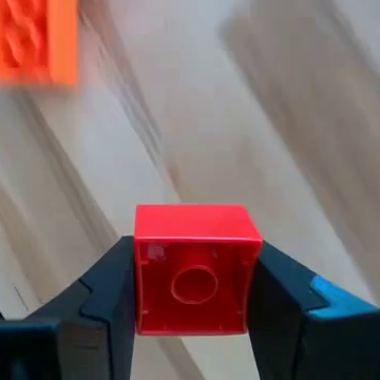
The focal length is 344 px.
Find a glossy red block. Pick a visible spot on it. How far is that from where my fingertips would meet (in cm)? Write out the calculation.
Where the fingertips would meet: pixel (186, 248), depth ~ 10.9 cm
Glossy red block: pixel (194, 268), depth ~ 8.5 cm
Forward = object depth - fingertip depth = 8.5 - 10.9 = -2.4 cm
Right of the fingertips ~ 0.0 cm
Down from the fingertips ~ 0.1 cm
Distance = sqrt(forward**2 + right**2 + down**2) = sqrt((-2.4)**2 + 0.0**2 + 0.1**2) = 2.4 cm
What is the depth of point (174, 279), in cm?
8.5
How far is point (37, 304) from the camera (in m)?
0.190
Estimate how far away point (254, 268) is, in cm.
8.4
